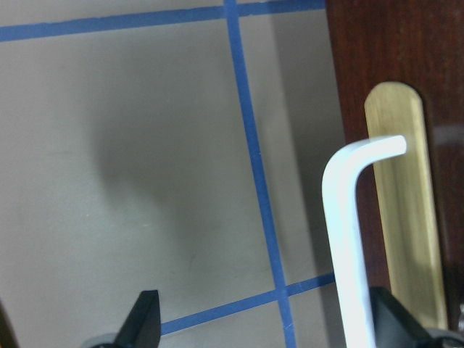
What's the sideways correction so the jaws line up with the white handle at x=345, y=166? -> Right: 3.3 cm
